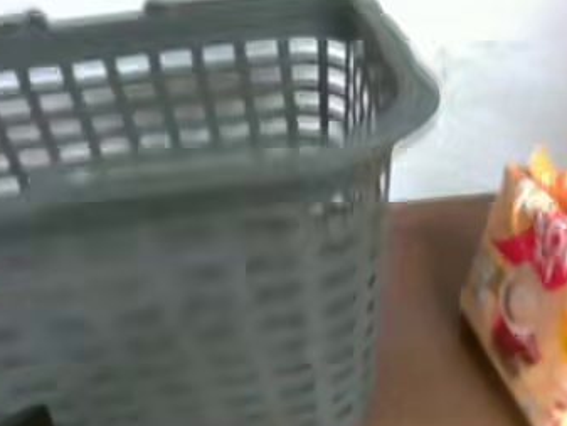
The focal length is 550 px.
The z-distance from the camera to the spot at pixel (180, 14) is 46.6cm.
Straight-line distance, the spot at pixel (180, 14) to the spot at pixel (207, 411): 31.3cm.
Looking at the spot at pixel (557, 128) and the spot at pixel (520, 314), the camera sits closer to the spot at pixel (520, 314).
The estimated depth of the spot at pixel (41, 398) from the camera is 32.7cm.
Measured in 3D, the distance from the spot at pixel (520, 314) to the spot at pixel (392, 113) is 22.7cm.
